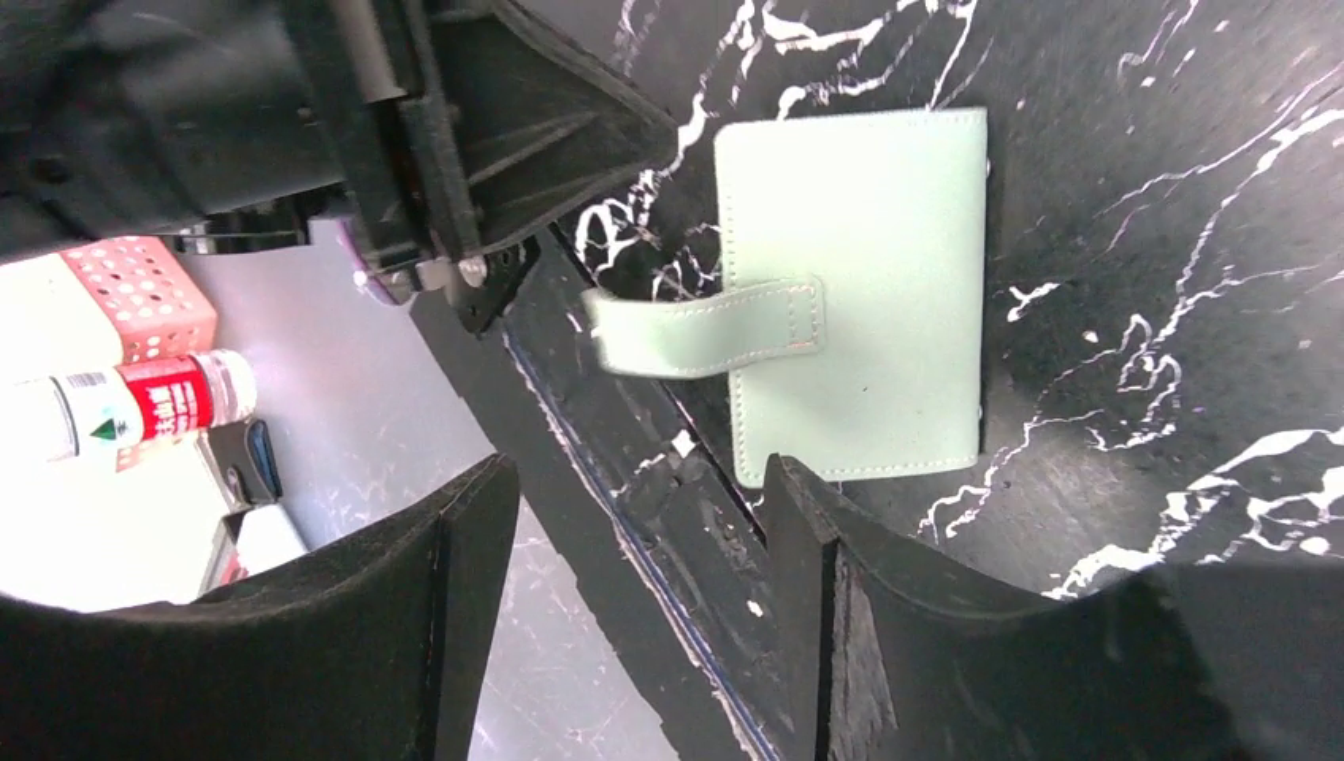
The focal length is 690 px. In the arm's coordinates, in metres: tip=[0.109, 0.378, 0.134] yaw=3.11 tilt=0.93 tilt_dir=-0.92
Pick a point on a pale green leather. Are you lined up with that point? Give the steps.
Pale green leather: pixel (688, 340)
Where the gripper would land, going straight down: (820, 401)
Gap right in the image ≈ -0.016 m
Gap up in the image ≈ 0.023 m
Image right, in the arm's axes = (cos(yaw), sin(yaw)) = (cos(3.11), sin(3.11)) = (-1.000, 0.032)
Image up, in the arm's axes = (-sin(yaw), cos(yaw)) = (-0.032, -1.000)
Move = gap right * image right + gap up * image up = -0.016 * (-1.000, 0.032) + 0.023 * (-0.032, -1.000) = (0.015, -0.024) m
New position = tip + move = (0.109, 0.378) + (0.015, -0.024) = (0.124, 0.354) m
Length of the move = sqrt(0.015^2 + (-0.024)^2) = 0.028 m
Lined up (within 0.02 m)? 0.028 >= 0.02, so no
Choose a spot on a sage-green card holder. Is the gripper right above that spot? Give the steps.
Sage-green card holder: pixel (837, 328)
Where the gripper would land, going straight down: (820, 401)
Gap right in the image ≈ 0.004 m
Gap up in the image ≈ 0.023 m
Image right, in the arm's axes = (cos(yaw), sin(yaw)) = (cos(3.11), sin(3.11)) = (-1.000, 0.032)
Image up, in the arm's axes = (-sin(yaw), cos(yaw)) = (-0.032, -1.000)
Move = gap right * image right + gap up * image up = 0.004 * (-1.000, 0.032) + 0.023 * (-0.032, -1.000) = (-0.005, -0.023) m
New position = tip + move = (0.109, 0.378) + (-0.005, -0.023) = (0.104, 0.355) m
Length of the move = sqrt((-0.005)^2 + (-0.023)^2) = 0.024 m
Lined up (within 0.02 m)? 0.024 >= 0.02, so no
